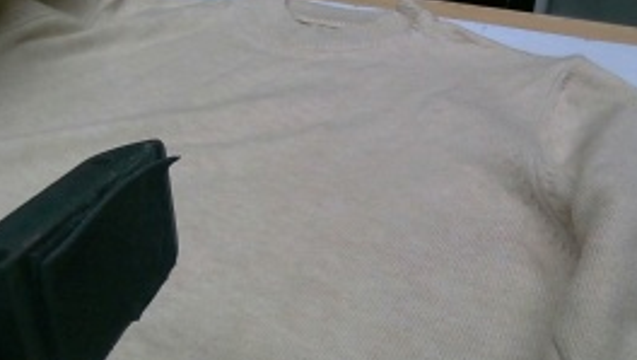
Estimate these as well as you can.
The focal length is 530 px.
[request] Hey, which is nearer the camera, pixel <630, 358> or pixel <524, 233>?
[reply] pixel <630, 358>
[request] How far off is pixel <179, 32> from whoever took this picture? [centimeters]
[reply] 41.9
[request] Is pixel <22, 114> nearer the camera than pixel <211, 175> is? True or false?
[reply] False
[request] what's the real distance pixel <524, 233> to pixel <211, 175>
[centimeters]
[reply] 15.0
